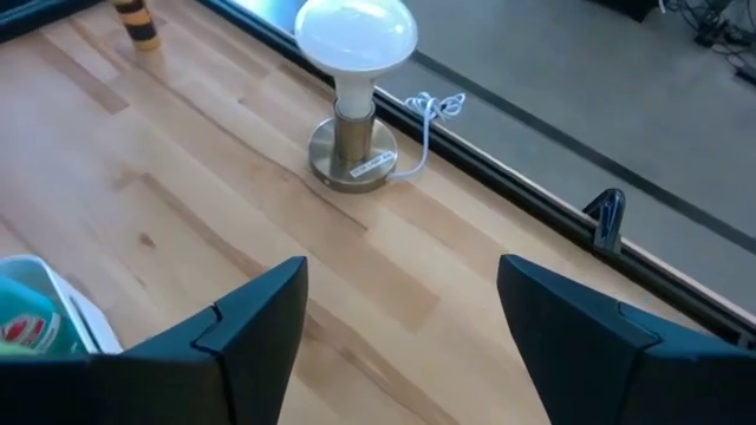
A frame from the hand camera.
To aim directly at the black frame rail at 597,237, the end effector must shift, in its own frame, down.
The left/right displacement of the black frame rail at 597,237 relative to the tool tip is 20.5 centimeters to the right.
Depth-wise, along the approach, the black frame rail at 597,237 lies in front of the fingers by 24.6 centimeters.
